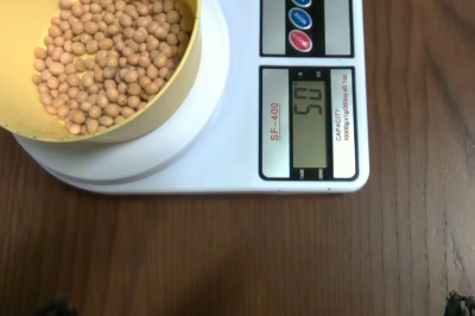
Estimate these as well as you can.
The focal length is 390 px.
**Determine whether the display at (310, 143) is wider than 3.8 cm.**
No

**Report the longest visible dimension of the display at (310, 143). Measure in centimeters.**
Roughly 5 cm

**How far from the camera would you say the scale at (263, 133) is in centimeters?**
Roughly 22 cm

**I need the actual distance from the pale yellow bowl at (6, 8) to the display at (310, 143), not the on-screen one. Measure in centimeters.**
Roughly 17 cm

